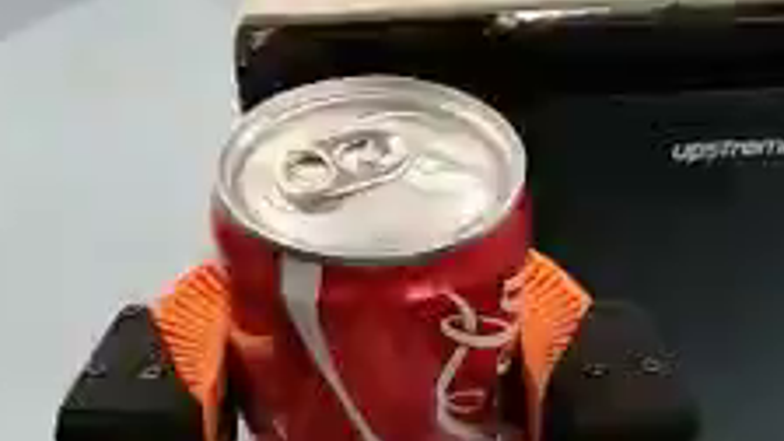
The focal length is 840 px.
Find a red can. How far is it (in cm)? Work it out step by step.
Position in the image: (369, 211)
Opposite edges: (232, 346), (516, 346)
Apparent size = 516 - 232 = 284 px
True size ≈ 4.9 cm
Distance from the camera = focal length × true size / apparent size = 840 × 4.9 / 284 = 14.5 cm
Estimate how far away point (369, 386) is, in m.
0.139
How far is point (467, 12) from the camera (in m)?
0.383
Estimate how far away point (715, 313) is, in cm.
48.6
